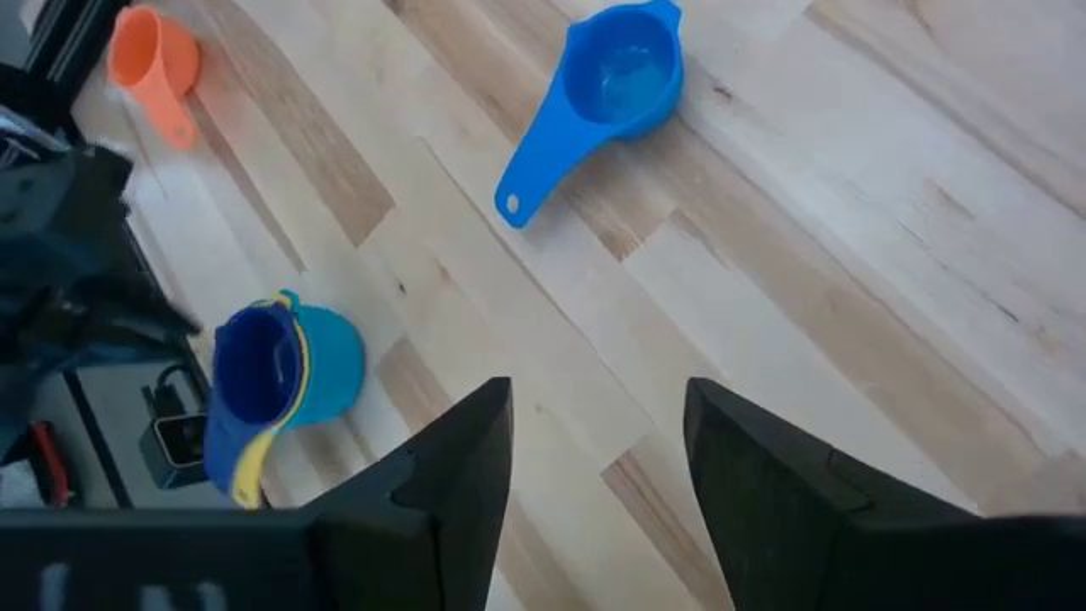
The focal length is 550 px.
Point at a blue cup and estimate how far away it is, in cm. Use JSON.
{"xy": [262, 336], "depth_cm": 36.3}
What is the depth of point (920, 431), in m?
0.247
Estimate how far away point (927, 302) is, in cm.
24.9
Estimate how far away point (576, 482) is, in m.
0.315
